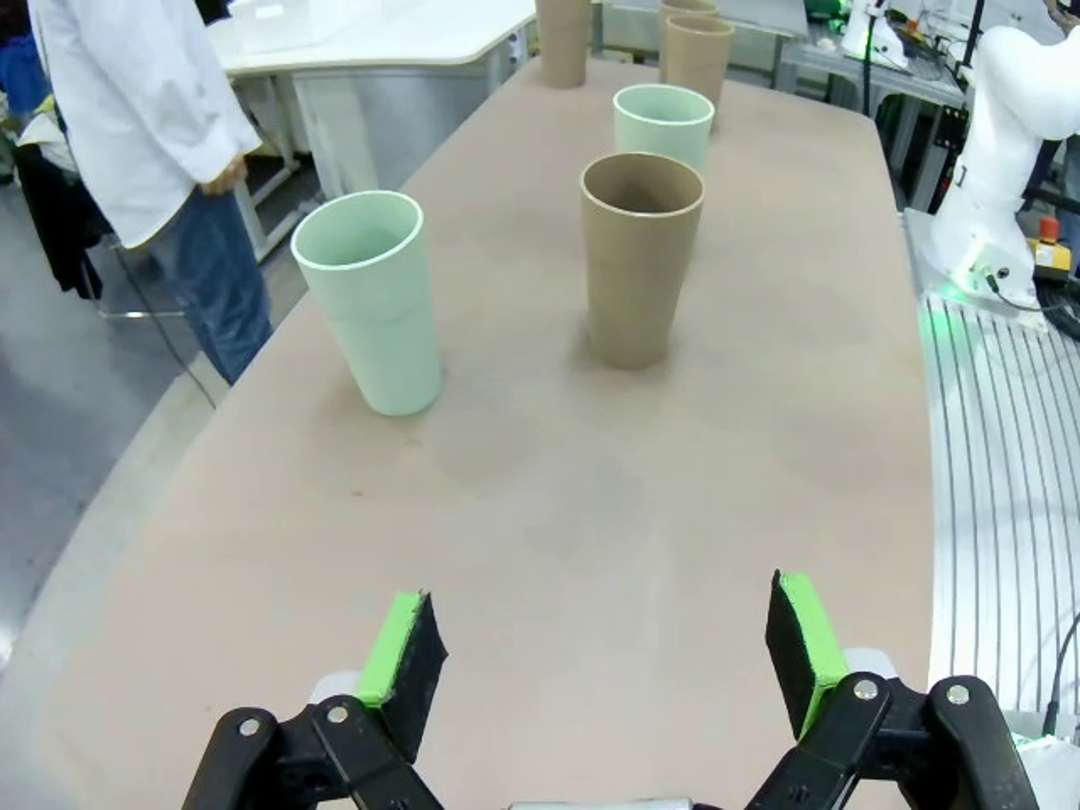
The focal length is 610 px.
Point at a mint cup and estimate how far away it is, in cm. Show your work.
Position in the image: (375, 302)
Endpoints: (323, 310), (430, 298)
Span in the image = √((430 − 323)² + (310 − 298)²) = 108 px
True span ≈ 7.4 cm
Distance = focal length × true span / span in the image = 610 × 7.4 / 108 = 41.8 cm
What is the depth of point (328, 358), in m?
0.528
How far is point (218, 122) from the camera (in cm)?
81.8
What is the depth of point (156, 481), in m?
1.542
